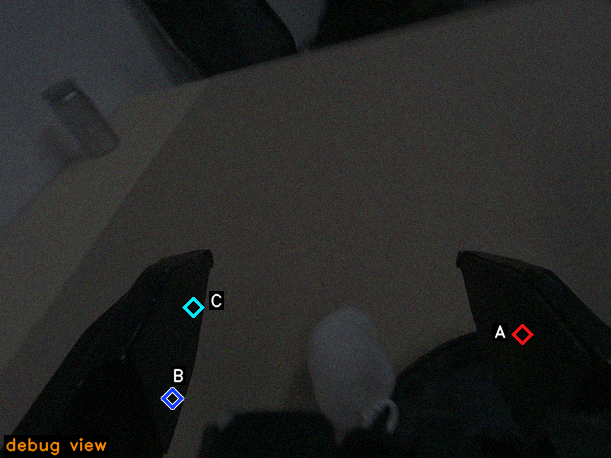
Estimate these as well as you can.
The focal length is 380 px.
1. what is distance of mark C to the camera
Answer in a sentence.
The photo places mark C at a depth of 8.7cm.
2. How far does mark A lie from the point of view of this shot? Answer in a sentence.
From the lens, mark A is about 7.3cm away.
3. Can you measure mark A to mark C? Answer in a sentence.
Taking depth into account, mark A and mark C are 7.0cm apart.
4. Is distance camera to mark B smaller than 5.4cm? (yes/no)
no
